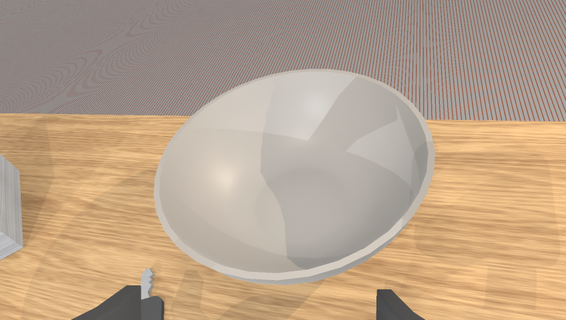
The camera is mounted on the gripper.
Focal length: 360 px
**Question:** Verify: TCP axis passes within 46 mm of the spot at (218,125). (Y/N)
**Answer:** N.

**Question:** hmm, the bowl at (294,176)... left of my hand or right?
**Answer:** Horizontally, the bowl at (294,176) is offset from the gripper to the right.

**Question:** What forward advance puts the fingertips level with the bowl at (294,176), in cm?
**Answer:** In the gripper's forward direction, the gap from the tips to the bowl at (294,176) measures 8.0 cm.

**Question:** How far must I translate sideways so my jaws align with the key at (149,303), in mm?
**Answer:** Measured sideways from the fingers, the position of the key at (149,303) is 63 mm left.

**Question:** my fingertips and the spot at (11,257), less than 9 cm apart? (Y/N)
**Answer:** N.

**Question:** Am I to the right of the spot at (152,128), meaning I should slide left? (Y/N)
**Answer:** Y.

